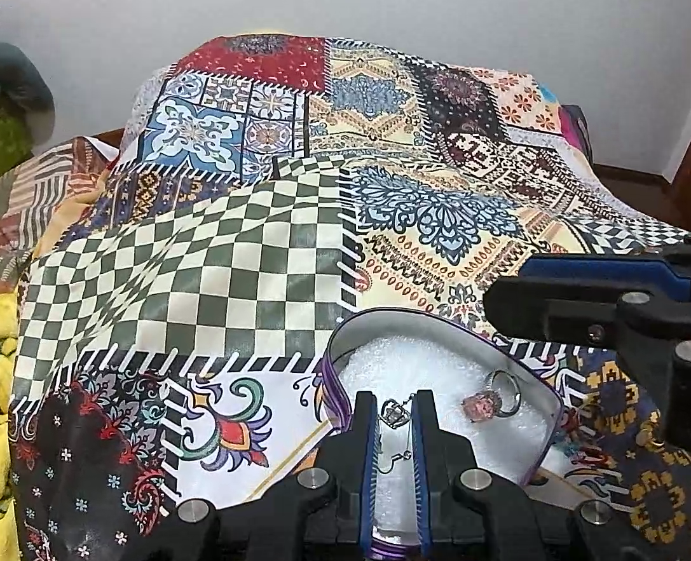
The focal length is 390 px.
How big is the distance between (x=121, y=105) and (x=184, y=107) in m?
1.091

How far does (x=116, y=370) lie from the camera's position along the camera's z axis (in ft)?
0.507

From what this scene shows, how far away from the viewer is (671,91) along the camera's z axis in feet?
4.165

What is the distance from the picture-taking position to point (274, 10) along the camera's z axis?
1069 millimetres

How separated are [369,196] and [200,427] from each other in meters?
0.175

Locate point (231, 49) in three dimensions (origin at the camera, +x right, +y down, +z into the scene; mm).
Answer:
(-192, -365, 525)

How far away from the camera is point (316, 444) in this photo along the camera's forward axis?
6.01 inches

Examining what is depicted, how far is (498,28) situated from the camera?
3.785 ft

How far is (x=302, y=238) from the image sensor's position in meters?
0.211

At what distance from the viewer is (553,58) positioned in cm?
123.2

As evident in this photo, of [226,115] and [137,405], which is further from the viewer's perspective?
[226,115]

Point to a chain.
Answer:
(395, 414)

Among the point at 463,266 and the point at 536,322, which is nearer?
the point at 536,322

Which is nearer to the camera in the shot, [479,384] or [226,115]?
[479,384]

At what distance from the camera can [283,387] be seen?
0.171 metres

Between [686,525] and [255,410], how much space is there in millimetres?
226

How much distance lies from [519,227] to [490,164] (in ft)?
1.025

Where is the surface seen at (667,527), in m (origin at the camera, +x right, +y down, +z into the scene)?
(0.153, 0.121, 0.112)
